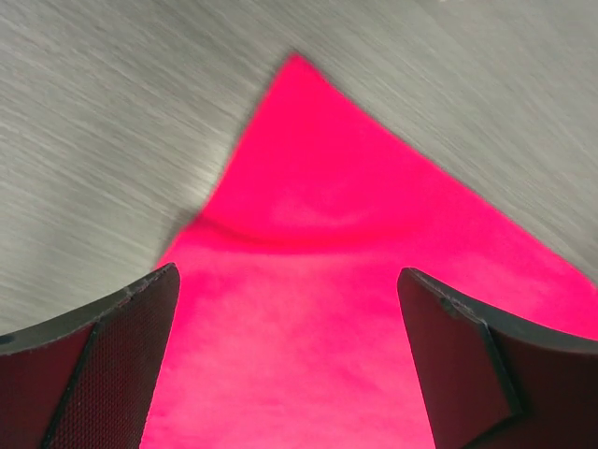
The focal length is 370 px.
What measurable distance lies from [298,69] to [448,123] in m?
0.12

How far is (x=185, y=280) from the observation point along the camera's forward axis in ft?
0.97

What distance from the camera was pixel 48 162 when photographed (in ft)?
0.79

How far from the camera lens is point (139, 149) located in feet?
0.81

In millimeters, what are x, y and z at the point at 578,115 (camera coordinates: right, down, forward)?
(226, -90, 293)

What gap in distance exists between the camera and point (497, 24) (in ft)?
0.82

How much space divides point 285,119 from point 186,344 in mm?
217

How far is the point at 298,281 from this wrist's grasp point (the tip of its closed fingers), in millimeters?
170

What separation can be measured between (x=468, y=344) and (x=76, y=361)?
0.09 m

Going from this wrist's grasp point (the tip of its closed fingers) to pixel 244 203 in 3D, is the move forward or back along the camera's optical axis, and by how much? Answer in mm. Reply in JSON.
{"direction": "forward", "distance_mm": 126}

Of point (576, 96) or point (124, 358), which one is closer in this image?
point (124, 358)

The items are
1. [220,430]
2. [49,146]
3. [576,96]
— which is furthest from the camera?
[220,430]

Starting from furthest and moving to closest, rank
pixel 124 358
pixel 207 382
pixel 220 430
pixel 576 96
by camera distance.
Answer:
pixel 220 430 → pixel 207 382 → pixel 576 96 → pixel 124 358

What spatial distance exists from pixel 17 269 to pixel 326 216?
23.4 centimetres

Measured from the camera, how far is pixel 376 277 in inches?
12.87

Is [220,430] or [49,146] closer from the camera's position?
[49,146]

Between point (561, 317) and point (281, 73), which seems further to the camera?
point (561, 317)

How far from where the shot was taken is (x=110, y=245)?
0.27 m

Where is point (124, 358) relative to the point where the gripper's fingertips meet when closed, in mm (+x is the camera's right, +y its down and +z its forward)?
(-45, 18, -49)

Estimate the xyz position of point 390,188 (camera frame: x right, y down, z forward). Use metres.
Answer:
(0.071, -0.030, 0.291)

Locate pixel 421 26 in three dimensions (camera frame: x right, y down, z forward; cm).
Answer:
(8.2, -13.4, 24.3)

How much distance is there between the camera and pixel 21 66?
0.21 meters

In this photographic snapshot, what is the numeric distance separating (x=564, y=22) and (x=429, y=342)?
274 mm

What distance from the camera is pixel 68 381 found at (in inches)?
2.95

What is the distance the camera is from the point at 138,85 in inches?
9.03

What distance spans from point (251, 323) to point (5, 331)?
0.641 feet

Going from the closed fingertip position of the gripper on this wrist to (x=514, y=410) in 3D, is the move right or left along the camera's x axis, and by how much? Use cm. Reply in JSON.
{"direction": "right", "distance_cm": 4.7}
